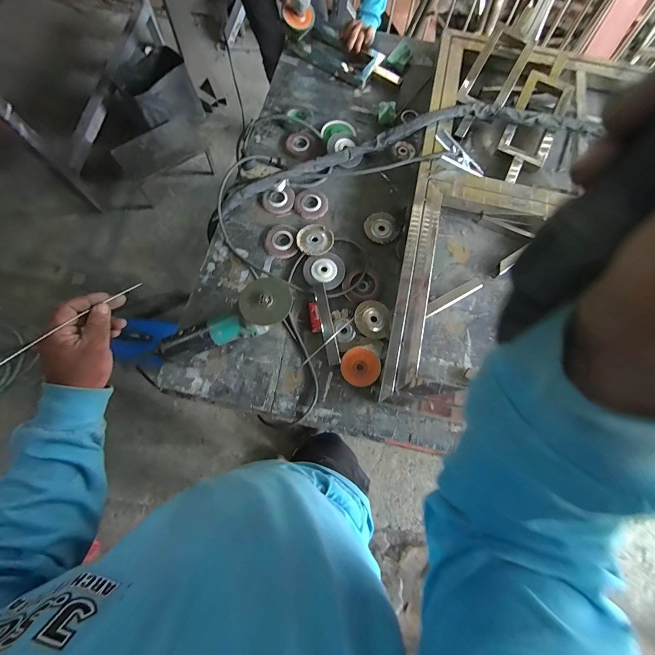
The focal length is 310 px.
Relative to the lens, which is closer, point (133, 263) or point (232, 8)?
point (133, 263)

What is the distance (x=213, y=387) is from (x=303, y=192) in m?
0.52

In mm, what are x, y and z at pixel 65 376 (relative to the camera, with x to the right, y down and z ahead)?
(-296, 56, 348)

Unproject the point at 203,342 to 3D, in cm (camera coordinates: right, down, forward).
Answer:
(-24.9, 3.0, 61.9)

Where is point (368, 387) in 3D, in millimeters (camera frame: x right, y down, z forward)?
(87, 126, 650)

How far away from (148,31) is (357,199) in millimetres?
1758

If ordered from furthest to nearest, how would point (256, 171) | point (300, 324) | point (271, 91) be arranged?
point (271, 91) > point (256, 171) > point (300, 324)

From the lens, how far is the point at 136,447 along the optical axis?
1.14 meters

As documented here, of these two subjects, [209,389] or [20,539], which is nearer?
[20,539]

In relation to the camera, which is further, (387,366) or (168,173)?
(168,173)

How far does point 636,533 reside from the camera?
1.25m

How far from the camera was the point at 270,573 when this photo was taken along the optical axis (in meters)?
0.23

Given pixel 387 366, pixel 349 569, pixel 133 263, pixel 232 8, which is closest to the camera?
pixel 349 569

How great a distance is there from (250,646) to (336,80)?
1.16 m

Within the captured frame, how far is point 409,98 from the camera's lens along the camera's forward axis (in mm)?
865

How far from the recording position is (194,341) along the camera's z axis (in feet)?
2.02

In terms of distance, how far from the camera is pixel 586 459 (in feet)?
0.44

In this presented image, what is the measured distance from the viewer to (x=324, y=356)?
0.67 meters

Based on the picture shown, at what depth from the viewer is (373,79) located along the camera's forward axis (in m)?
0.90

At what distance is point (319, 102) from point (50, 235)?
136.1 cm

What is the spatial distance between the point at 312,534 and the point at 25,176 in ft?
6.38

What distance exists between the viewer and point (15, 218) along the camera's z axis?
1.39 meters

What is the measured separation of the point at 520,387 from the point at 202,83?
2142mm
